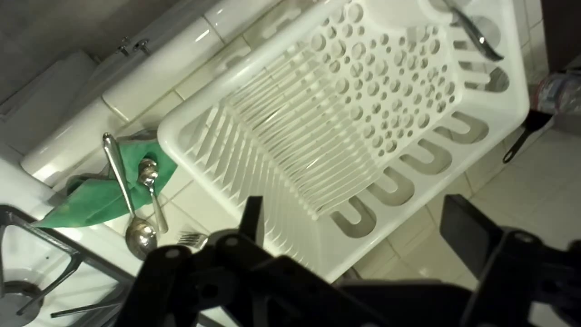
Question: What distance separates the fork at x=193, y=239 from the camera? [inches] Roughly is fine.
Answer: The depth is 20in.

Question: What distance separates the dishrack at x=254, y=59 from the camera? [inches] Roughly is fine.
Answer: The depth is 13in.

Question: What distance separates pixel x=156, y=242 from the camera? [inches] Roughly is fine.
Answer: The depth is 19in.

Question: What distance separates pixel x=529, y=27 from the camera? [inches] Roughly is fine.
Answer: The depth is 24in.

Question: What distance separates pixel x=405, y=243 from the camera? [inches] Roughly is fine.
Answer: The depth is 29in.

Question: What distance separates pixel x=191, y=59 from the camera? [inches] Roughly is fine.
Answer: The depth is 16in.

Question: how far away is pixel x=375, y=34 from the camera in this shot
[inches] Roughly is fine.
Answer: 20in from the camera.

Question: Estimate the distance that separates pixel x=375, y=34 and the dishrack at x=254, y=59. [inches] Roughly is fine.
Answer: The distance is about 10in.

